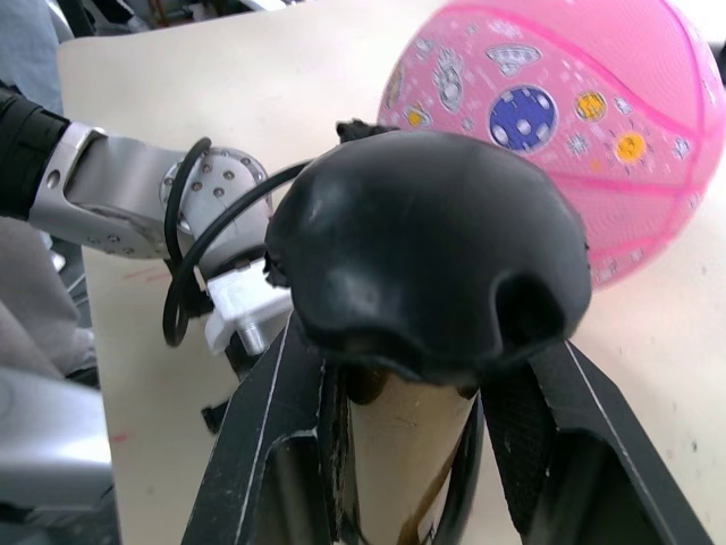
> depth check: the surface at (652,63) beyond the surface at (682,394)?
no
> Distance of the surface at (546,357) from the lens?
about 69 mm
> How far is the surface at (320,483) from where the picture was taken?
about 62 mm
